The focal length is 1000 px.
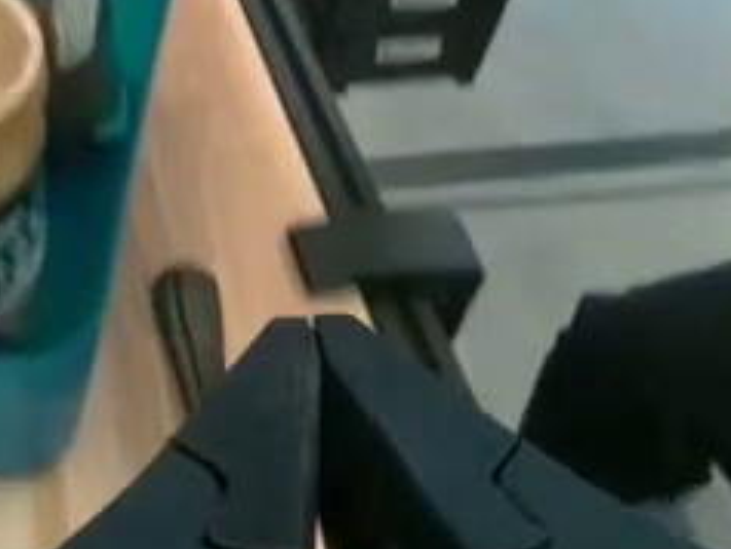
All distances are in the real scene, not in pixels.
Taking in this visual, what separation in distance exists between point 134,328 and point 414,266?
0.09 m

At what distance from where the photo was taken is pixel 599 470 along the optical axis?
792 mm

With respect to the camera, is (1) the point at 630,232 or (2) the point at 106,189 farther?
(1) the point at 630,232

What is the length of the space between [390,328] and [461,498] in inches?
9.48

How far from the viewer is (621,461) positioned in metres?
0.78

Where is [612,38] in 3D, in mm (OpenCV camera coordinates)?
(447, -437, 1879)

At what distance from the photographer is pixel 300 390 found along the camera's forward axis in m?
0.09

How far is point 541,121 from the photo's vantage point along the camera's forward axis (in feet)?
5.50

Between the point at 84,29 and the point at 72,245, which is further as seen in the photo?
the point at 72,245

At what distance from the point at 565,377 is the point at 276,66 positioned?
1.522 feet

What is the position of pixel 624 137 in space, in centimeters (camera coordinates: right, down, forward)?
(41.9, -22.9, 169.7)

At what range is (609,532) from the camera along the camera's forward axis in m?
0.07

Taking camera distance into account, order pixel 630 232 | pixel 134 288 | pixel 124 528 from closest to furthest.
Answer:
pixel 124 528 → pixel 134 288 → pixel 630 232

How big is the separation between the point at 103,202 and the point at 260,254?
0.173ft

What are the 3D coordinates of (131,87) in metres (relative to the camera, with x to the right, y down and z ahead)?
(-0.084, -0.066, 0.344)

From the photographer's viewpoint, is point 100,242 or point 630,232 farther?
point 630,232

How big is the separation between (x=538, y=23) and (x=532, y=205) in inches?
18.89

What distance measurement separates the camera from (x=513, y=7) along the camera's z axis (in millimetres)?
1871

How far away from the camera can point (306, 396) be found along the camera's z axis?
0.09 m

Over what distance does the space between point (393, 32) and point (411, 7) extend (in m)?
0.02

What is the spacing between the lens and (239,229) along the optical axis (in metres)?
0.32

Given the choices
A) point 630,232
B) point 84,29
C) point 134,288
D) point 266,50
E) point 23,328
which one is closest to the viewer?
point 23,328

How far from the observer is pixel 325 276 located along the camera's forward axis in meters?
0.31
